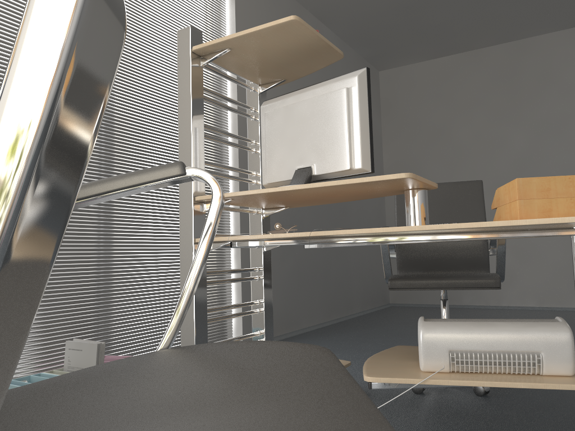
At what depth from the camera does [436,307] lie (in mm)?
5808

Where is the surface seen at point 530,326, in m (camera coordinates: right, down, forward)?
(0.72, 0.33, 1.47)

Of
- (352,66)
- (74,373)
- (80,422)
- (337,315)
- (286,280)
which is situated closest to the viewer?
(80,422)

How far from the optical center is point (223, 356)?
1.78 feet

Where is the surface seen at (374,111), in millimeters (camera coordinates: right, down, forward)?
(1084, -1293, 6180)

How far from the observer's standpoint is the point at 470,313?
203 inches

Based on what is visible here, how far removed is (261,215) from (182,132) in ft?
1.83

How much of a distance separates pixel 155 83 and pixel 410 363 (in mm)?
2258

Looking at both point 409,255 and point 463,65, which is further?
point 463,65

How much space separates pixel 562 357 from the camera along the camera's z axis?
143cm

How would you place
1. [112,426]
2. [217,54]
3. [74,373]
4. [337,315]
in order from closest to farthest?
[112,426] → [74,373] → [217,54] → [337,315]

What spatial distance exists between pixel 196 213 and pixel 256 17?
2594 millimetres

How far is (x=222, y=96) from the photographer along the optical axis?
2.14 metres

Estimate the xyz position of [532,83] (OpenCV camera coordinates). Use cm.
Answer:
(270, -146, 549)

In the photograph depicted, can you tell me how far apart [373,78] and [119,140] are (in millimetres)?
4174

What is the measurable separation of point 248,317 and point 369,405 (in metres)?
3.28

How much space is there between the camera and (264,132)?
2.04 meters

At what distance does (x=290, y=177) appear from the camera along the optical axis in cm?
191

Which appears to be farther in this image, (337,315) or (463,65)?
(463,65)

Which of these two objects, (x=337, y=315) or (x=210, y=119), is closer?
(x=210, y=119)

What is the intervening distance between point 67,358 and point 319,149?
1428mm

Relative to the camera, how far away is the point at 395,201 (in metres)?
2.88

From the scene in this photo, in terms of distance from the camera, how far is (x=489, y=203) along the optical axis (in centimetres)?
565
